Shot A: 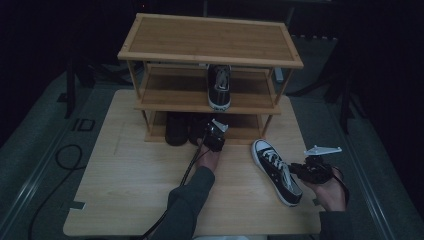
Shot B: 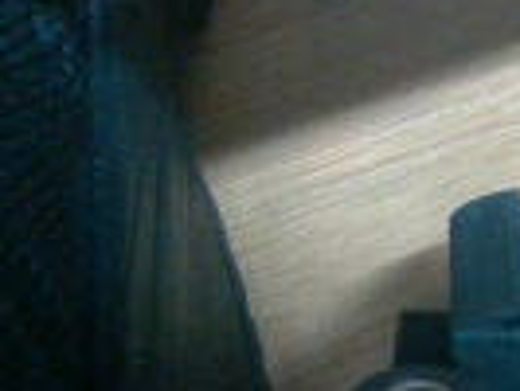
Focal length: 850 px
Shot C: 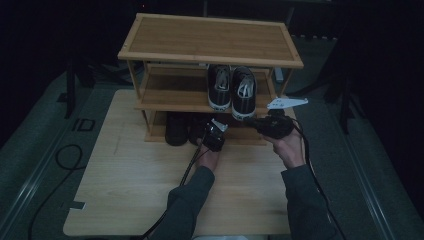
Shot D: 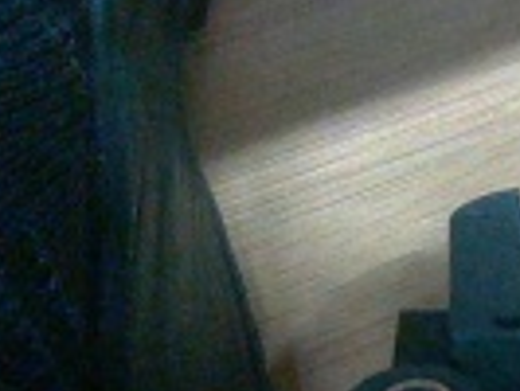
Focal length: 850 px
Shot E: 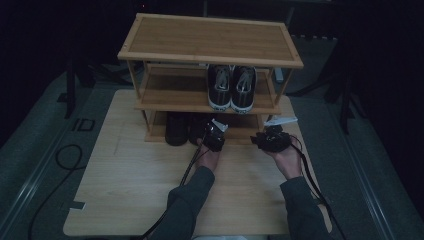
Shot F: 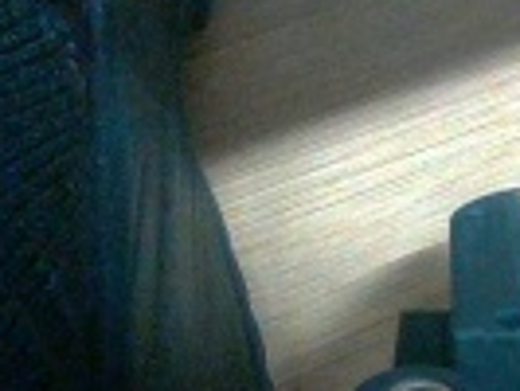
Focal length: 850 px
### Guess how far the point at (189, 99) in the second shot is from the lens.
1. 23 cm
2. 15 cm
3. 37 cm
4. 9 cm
2

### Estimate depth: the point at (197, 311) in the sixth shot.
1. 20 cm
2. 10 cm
2

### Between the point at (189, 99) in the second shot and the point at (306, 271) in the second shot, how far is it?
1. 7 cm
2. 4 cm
2

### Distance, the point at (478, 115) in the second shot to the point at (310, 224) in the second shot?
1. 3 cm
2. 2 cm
1

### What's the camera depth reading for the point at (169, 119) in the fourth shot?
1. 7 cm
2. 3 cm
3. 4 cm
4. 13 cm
4

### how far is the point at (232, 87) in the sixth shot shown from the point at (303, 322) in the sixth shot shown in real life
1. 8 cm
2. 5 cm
2

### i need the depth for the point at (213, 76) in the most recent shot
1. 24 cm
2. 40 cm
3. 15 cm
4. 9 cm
3

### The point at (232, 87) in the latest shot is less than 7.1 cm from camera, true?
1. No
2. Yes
1

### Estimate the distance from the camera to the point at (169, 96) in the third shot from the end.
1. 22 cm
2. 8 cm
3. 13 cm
3

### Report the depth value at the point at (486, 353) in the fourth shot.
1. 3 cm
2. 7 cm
2

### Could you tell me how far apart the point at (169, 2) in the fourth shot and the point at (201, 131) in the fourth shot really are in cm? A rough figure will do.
2 cm.

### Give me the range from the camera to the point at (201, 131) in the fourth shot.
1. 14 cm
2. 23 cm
1

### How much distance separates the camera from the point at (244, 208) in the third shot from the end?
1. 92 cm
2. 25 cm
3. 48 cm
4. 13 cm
4

